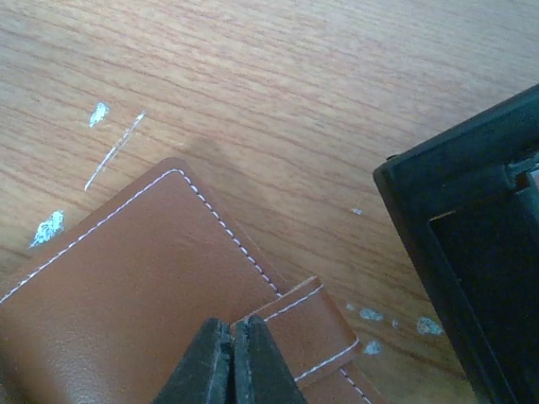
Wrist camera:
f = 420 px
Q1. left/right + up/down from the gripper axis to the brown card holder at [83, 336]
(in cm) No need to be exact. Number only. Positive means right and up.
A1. -5, -2

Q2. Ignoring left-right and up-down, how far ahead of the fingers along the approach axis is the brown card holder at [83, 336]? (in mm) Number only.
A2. 19

